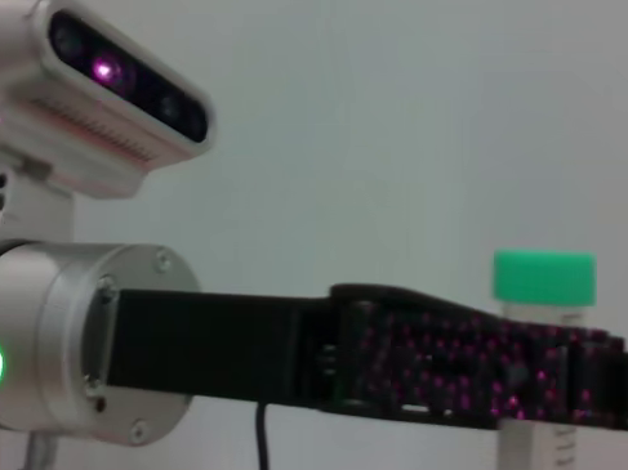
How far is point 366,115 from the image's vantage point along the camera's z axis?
64.1cm

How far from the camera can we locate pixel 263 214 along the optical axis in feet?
2.285

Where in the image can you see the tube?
(544, 281)

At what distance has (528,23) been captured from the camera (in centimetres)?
53.9

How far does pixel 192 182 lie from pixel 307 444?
10.99 inches

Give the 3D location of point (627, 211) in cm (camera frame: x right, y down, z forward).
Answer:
(18.5, -1.4, 46.4)

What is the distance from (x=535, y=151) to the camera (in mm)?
520

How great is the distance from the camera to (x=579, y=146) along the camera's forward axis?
1.627 ft

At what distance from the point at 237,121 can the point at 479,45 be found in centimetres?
25.3

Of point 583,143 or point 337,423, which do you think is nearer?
point 583,143

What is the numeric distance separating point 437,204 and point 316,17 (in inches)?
8.27

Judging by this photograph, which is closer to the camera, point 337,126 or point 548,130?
point 548,130

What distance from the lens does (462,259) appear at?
1.819 feet

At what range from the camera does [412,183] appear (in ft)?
1.967

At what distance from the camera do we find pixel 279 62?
2.296 ft

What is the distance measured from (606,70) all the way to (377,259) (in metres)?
0.220

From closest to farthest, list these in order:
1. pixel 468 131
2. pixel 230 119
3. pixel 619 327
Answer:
pixel 619 327 → pixel 468 131 → pixel 230 119

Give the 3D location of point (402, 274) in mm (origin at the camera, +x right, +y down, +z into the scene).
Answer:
(68, 31, 595)
